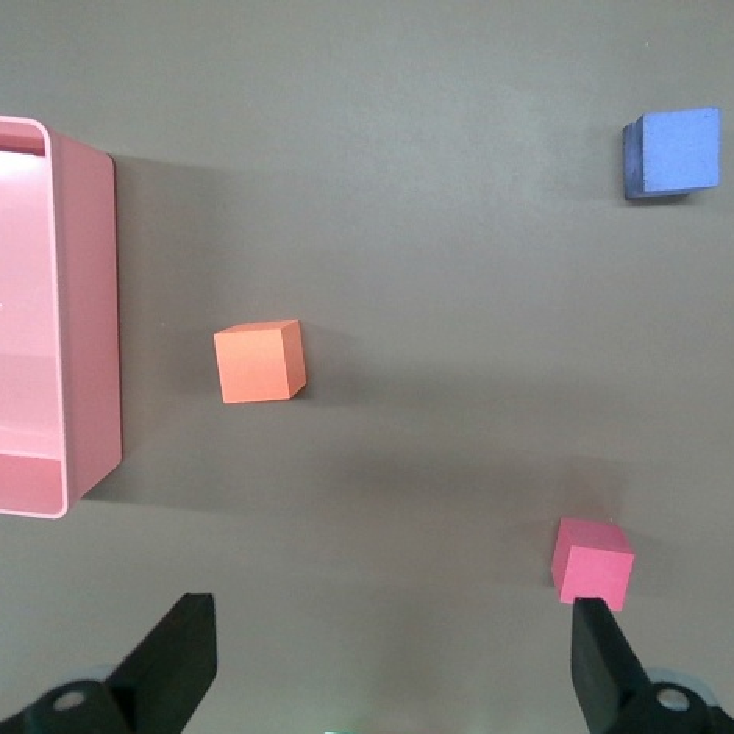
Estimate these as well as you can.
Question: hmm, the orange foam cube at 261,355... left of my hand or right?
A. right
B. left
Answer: B

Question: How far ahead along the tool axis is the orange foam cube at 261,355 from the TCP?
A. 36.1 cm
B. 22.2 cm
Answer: A

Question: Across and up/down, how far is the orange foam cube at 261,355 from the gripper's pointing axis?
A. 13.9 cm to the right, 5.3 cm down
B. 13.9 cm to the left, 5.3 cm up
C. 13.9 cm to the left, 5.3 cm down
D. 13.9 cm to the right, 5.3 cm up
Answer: B

